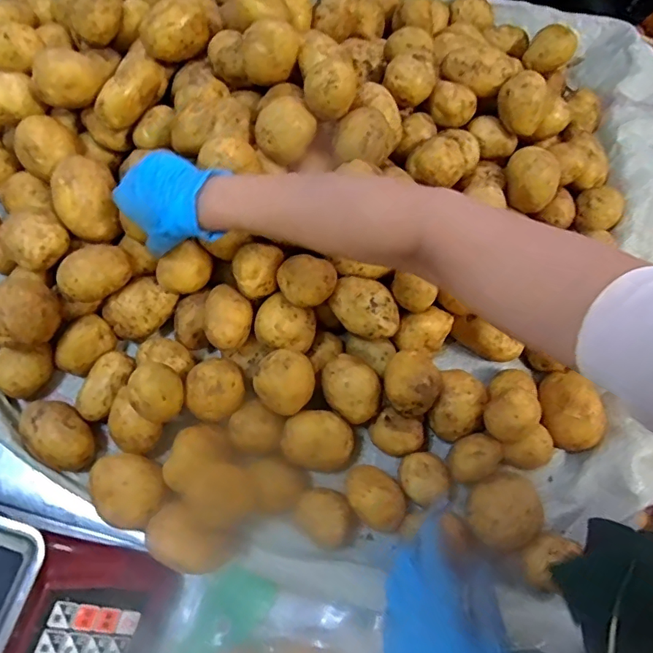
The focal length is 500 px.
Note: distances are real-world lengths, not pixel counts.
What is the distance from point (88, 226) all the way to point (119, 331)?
12.1cm

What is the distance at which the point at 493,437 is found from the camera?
0.50m

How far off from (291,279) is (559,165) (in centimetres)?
33.3

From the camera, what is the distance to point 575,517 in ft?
1.63

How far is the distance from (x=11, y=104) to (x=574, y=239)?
0.61m

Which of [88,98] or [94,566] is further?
[88,98]

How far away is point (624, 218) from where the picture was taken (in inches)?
22.83

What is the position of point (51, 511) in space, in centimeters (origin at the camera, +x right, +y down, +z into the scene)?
(-29.4, 19.8, 53.1)

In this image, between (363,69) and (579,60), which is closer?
(363,69)

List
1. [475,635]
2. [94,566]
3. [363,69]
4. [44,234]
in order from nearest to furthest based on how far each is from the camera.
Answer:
[475,635] < [94,566] < [44,234] < [363,69]

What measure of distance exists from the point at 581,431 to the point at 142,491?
437 mm

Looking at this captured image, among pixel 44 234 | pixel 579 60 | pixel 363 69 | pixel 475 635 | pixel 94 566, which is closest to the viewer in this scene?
pixel 475 635

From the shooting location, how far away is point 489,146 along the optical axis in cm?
60.3

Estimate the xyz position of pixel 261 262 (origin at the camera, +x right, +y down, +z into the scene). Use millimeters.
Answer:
(-65, -65, 502)

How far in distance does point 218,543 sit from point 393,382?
0.23m

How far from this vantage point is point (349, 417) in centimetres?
51.3

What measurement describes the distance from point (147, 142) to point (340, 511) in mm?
463

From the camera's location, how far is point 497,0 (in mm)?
702

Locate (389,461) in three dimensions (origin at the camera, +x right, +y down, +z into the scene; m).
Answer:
(0.068, 0.145, 0.535)

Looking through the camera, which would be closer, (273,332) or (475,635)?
(475,635)

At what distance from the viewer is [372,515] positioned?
0.47m

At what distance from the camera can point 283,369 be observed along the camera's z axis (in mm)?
486

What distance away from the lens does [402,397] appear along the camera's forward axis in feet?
1.60
